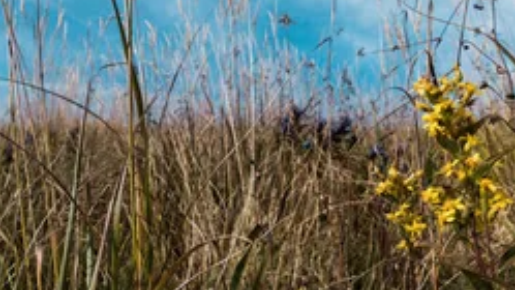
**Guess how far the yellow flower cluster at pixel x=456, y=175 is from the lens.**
45.4 cm, roughly.

